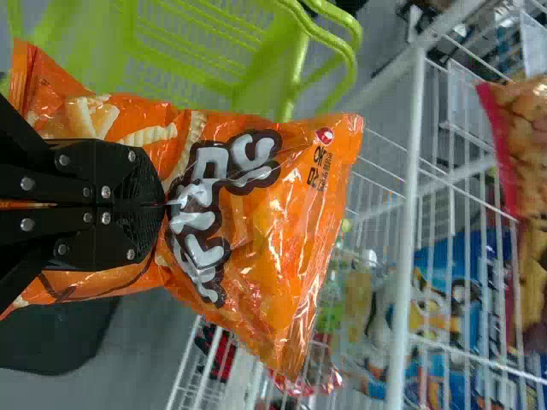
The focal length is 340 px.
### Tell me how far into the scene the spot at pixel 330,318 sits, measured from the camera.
The camera is 57 cm from the spot at pixel 330,318.

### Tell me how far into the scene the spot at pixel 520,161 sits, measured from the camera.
The camera is 38 cm from the spot at pixel 520,161.

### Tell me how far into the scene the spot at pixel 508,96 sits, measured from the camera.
The camera is 39 cm from the spot at pixel 508,96.

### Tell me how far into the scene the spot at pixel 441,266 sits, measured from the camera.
The camera is 46 cm from the spot at pixel 441,266.

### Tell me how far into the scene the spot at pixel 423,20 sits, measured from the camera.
The camera is 202 cm from the spot at pixel 423,20.

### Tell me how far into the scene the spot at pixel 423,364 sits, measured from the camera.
The camera is 40 cm from the spot at pixel 423,364.

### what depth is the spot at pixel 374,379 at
44 cm or so.

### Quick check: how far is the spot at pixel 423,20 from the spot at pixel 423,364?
~219 cm

